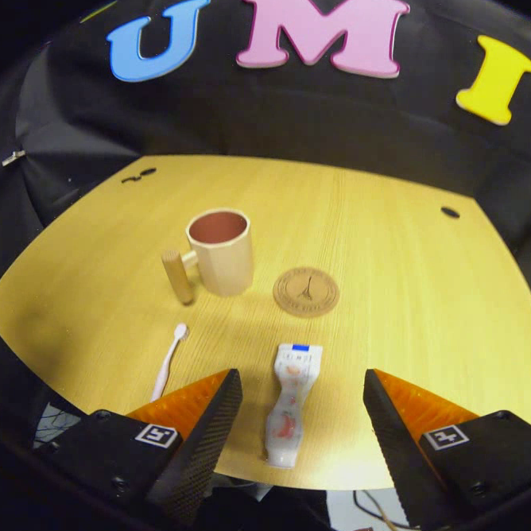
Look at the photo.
To fit around the round brown coaster, the fingers should spread 8.9 centimetres.
Going straight from the beige cup at (x=220, y=250) to the white toothpaste tube at (x=290, y=401) covers 18.8 centimetres.
The estimated distance from the wooden table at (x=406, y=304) to the white toothbrush at (x=169, y=359) is 31.5 centimetres.
Along the camera's viewing axis, the round brown coaster is 34.1 centimetres out.
Comparing the wooden table with the beige cup, the nearer to the camera is the beige cup.
